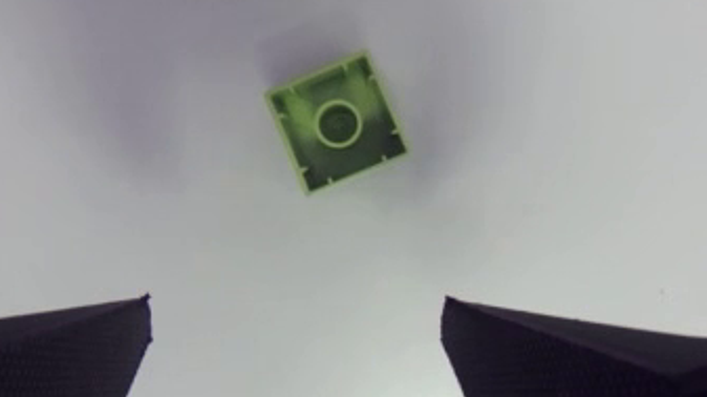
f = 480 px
Measure the width of the green one-stud brick at (332, 114) from the image.
Edge to edge, the green one-stud brick at (332, 114) spans 3.1 cm.
distance camera the green one-stud brick at (332, 114)
The range from the camera to the green one-stud brick at (332, 114) is 13.5 cm.
